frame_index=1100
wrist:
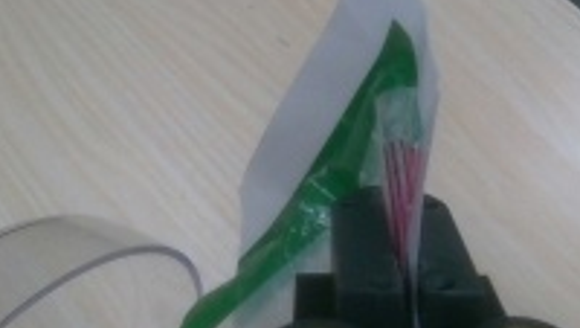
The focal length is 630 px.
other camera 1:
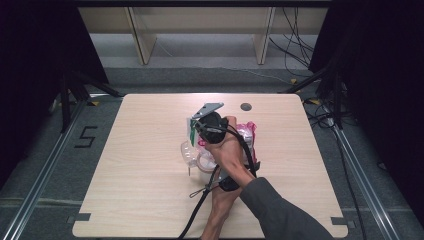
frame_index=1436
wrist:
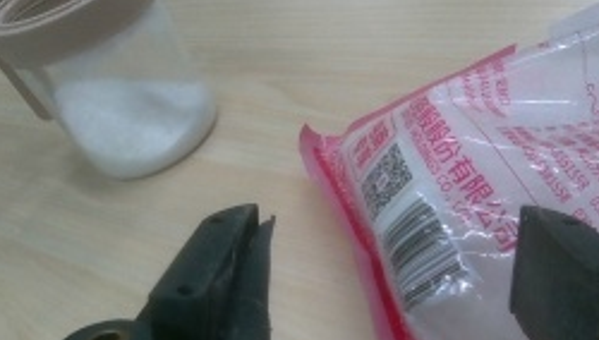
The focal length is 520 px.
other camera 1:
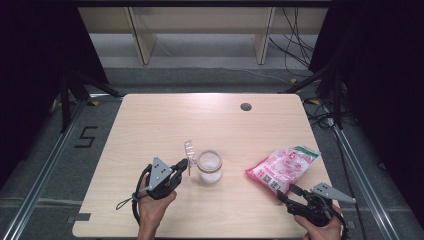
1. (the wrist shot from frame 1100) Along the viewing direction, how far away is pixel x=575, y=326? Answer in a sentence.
It's 30.5 centimeters away.
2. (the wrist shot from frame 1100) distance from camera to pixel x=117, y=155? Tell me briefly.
About 32.7 centimeters from the camera.
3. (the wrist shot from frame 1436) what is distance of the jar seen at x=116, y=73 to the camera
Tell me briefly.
About 25.6 centimeters from the camera.
